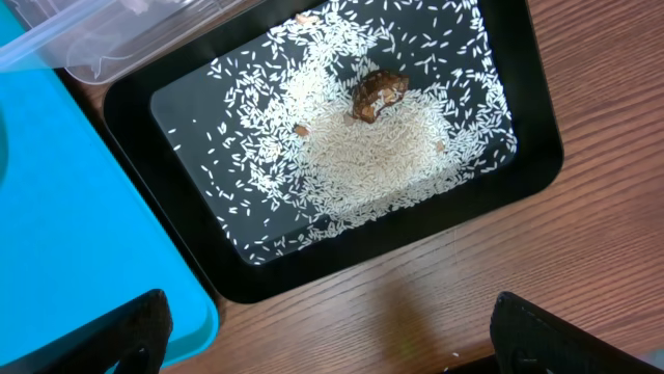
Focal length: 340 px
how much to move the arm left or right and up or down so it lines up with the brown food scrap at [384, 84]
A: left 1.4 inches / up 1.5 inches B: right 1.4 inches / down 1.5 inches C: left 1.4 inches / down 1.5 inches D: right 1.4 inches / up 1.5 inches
D
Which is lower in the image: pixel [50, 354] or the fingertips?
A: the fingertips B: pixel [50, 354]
B
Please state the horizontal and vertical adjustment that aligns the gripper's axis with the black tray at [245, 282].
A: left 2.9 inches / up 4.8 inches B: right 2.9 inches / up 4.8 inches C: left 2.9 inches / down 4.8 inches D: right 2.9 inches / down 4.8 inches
C
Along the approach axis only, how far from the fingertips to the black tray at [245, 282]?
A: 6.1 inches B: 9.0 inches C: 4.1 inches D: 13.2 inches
A
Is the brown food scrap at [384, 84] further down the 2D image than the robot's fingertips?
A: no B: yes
A
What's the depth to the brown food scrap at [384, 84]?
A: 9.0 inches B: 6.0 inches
A
